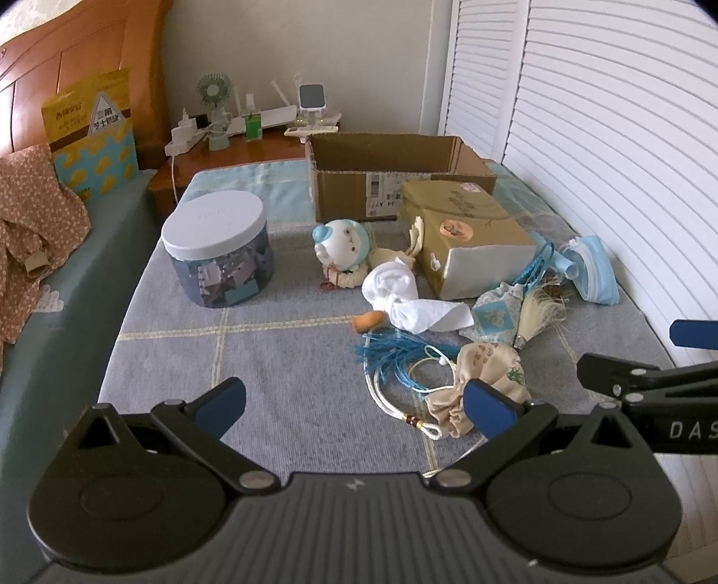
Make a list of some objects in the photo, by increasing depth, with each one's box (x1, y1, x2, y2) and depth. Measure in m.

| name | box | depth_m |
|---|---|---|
| beige drawstring pouch | [425, 342, 531, 438] | 0.214 |
| clear jar with white lid | [162, 191, 274, 308] | 0.246 |
| blue tassel | [354, 329, 459, 392] | 0.251 |
| white cloth | [362, 260, 473, 334] | 0.258 |
| open brown cardboard box | [398, 181, 536, 300] | 0.260 |
| cream tassel | [514, 286, 565, 350] | 0.265 |
| snowman figurine | [312, 219, 370, 289] | 0.278 |
| blue face mask | [563, 235, 620, 305] | 0.285 |
| open brown cardboard box | [306, 133, 496, 222] | 0.344 |
| green mini fan | [197, 73, 232, 150] | 0.657 |

